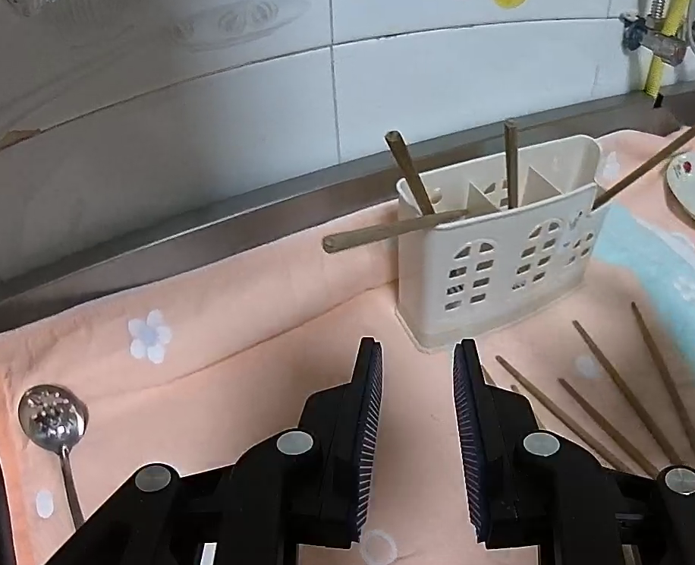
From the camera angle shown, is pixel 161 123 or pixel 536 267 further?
pixel 536 267

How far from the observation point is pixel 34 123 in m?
0.265

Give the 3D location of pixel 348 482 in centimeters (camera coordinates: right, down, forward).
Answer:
(-0.1, 3.5, 7.6)

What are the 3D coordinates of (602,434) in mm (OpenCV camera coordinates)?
(197, 126, 320)

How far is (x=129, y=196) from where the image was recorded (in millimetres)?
338

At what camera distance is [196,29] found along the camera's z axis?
0.276m

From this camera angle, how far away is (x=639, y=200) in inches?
20.12

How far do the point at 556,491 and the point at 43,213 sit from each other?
37.8cm

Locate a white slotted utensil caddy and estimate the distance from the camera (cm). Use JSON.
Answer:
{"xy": [503, 254], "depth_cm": 33.1}

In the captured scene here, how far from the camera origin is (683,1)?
0.391 meters

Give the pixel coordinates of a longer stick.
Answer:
(381,235)

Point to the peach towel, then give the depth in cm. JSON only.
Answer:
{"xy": [231, 353], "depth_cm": 40.1}

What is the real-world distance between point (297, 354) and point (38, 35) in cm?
32.4

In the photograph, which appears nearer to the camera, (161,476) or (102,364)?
(161,476)

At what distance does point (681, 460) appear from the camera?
0.284 meters

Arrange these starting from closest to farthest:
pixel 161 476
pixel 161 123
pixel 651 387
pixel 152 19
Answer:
pixel 161 476 < pixel 152 19 < pixel 161 123 < pixel 651 387

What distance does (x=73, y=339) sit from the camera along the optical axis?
0.349 m

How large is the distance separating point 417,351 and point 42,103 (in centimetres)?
35.6

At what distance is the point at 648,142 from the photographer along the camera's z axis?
1.657 feet

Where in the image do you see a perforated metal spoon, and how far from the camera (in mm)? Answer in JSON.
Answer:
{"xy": [52, 417], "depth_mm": 332}

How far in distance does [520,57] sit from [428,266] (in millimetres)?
249
